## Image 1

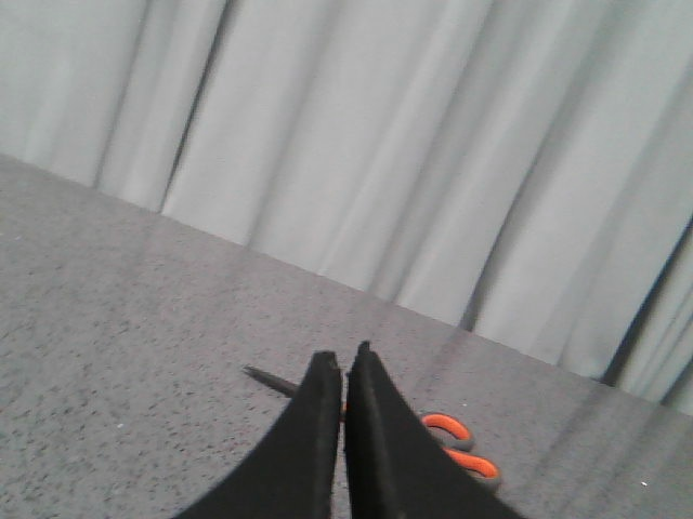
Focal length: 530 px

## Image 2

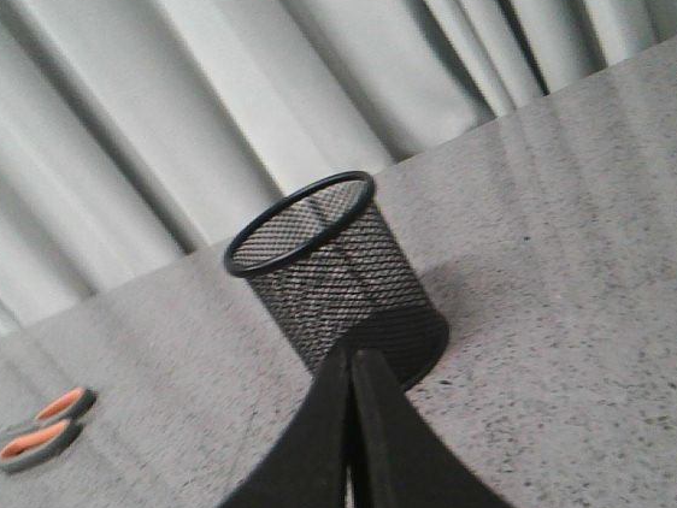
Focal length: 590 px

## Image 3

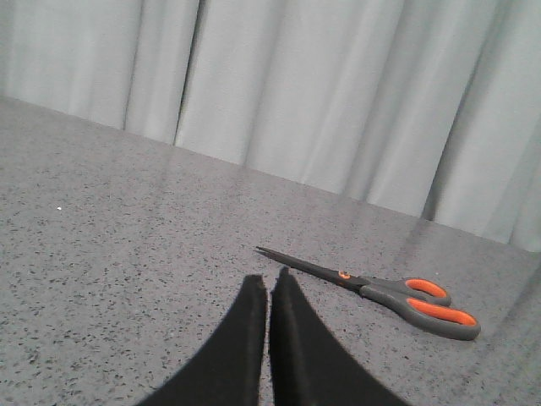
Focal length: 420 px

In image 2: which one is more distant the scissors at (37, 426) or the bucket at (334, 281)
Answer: scissors
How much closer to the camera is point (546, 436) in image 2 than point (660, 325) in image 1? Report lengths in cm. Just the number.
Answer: 50.3
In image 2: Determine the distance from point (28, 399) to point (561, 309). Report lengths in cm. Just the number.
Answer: 49.9
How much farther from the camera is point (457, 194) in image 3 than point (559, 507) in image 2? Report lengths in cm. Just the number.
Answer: 44.3
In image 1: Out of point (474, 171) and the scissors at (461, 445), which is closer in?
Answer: scissors at (461, 445)
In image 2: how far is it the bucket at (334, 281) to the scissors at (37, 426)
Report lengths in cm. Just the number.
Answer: 33.4
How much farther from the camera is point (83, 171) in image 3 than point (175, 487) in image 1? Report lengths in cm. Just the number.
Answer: 15.6
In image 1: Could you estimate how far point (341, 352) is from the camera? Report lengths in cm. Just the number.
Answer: 47.9
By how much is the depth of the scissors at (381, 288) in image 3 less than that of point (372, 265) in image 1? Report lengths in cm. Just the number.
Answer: 28.4
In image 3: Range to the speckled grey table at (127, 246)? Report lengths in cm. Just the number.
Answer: 31.8
